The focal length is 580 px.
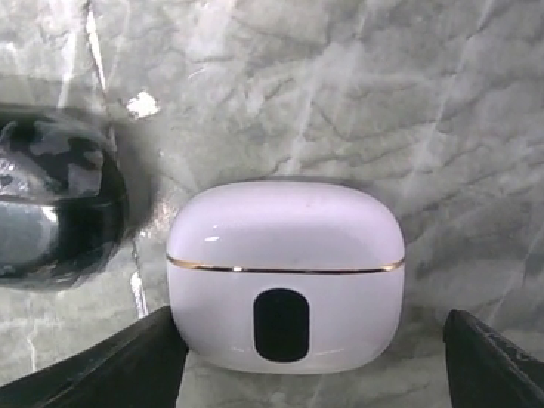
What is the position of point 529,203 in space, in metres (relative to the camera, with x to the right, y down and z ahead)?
(0.062, 0.000, 0.135)

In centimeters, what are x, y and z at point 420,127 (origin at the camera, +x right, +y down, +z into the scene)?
(3.4, -1.8, 13.3)

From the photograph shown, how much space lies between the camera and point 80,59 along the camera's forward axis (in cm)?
13.8

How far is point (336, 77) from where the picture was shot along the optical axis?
13.2 centimetres

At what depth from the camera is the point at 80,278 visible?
0.133 m

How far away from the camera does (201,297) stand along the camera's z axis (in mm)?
128

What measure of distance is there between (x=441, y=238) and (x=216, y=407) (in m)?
0.079

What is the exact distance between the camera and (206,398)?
0.530ft

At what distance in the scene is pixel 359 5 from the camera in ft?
0.417

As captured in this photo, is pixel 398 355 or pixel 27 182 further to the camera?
pixel 398 355

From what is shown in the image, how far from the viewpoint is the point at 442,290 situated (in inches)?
5.66

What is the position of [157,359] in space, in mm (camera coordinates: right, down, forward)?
(-25, 35, 129)

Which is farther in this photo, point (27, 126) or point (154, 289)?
point (154, 289)

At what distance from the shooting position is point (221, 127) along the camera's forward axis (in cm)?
13.9

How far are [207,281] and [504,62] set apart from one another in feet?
0.267

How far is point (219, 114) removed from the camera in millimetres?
138

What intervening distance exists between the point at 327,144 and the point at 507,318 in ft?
0.215

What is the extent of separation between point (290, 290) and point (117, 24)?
0.070 metres

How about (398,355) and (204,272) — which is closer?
(204,272)

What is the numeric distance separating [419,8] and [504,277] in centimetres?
6.8

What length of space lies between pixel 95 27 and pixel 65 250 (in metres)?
0.050
